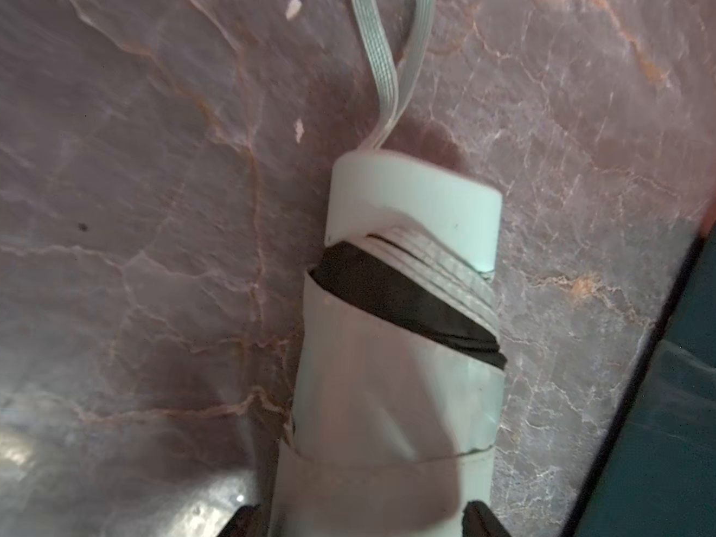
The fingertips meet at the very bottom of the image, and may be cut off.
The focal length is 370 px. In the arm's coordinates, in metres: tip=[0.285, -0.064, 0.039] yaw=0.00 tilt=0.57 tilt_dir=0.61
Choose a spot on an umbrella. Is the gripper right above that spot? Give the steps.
Umbrella: at (397, 386)
Going straight down, the gripper lands at: (362, 521)
Error right in the picture ≈ 0.007 m
Error up in the picture ≈ 0.035 m
Picture right, in the arm's axes = (cos(yaw), sin(yaw)) = (cos(0.00), sin(0.00)) = (1.000, 0.000)
Picture up, in the arm's axes = (-sin(yaw), cos(yaw)) = (0.000, 1.000)
Move = error right × picture right + error up × picture up = 0.007 × (1.000, 0.000) + 0.035 × (0.000, 1.000) = (0.007, 0.035) m
Target = tip + move = (0.285, -0.064) + (0.007, 0.035) = (0.292, -0.029) m
Distance to move = √(0.007² + 0.035²) = 0.036 m
Lined up (within 0.02 m)? 0.036 ≥ 0.02, so no
